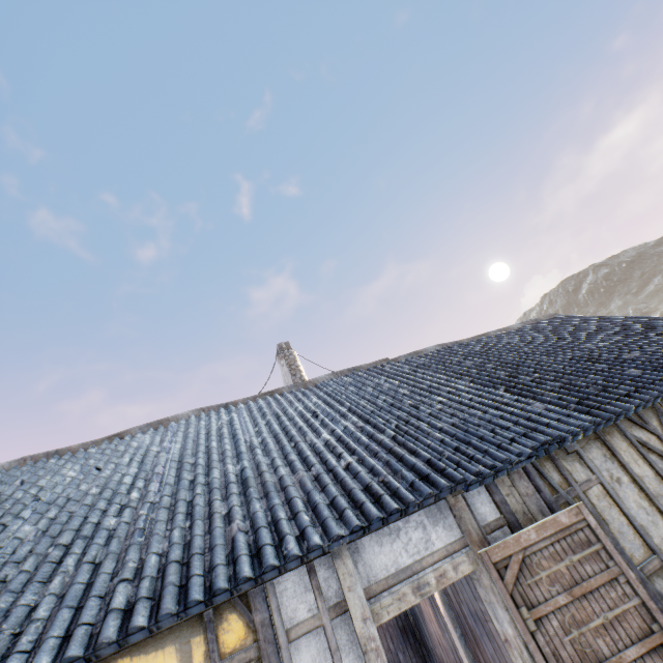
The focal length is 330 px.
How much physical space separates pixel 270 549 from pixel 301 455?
155 cm

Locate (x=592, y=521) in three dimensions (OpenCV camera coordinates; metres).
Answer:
(2.62, 1.91, 3.34)

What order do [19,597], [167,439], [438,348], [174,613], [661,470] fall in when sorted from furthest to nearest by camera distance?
[438,348], [167,439], [661,470], [19,597], [174,613]

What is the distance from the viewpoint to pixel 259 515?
10.3 ft

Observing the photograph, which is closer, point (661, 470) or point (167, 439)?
point (661, 470)

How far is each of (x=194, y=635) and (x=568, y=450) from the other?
4.49m

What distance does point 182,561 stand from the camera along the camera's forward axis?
9.21 feet

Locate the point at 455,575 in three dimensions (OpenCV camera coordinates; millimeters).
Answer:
(1208, 2380, 3234)

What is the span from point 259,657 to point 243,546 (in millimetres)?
851

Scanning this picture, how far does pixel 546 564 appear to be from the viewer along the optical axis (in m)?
3.20

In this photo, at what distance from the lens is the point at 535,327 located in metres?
9.05

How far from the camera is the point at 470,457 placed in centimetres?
350

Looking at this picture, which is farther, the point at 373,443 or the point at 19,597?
the point at 373,443

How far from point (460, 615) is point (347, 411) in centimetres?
361

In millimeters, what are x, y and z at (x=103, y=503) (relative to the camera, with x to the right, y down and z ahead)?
(-2698, 2038, 3916)

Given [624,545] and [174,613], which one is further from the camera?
[624,545]

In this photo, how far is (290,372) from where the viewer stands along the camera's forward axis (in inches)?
438

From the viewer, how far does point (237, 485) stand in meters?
3.83

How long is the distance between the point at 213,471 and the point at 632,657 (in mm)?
4359

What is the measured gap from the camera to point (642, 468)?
4.25m

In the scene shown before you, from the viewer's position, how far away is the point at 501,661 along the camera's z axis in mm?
4457

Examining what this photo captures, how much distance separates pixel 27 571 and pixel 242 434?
2719 mm

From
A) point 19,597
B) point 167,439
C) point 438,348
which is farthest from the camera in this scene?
point 438,348
